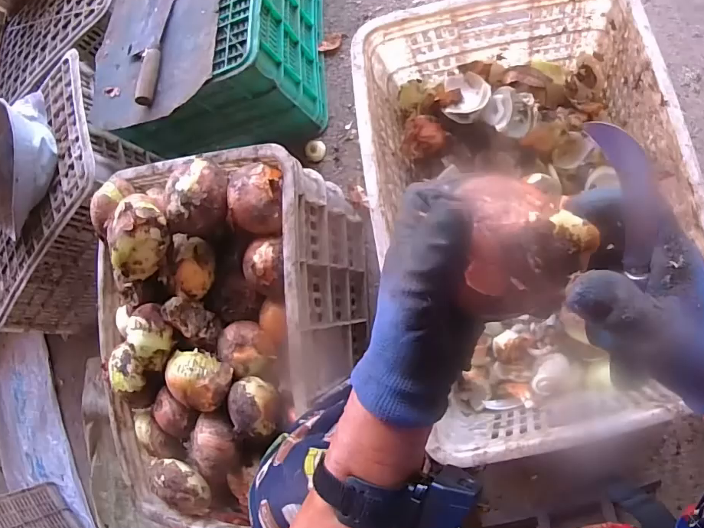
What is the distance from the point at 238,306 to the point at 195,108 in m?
0.305

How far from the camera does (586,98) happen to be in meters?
0.634

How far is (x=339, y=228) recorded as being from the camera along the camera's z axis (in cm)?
70.5

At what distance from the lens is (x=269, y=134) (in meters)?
0.818

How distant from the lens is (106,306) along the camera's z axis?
2.173 feet

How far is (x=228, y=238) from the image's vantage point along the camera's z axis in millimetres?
587

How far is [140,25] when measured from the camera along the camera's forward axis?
2.265 ft

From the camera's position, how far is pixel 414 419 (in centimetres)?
28.1

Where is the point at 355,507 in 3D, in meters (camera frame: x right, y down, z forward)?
(-0.008, 0.150, 0.269)

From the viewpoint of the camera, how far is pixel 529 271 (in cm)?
22.3

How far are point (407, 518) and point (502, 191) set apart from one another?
8.72 inches

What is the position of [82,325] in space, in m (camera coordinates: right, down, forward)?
(-0.663, 0.154, 0.988)

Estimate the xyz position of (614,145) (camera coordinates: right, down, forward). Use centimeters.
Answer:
(12.2, -5.6, 19.3)

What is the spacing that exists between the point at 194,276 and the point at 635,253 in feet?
1.739

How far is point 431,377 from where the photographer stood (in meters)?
0.276
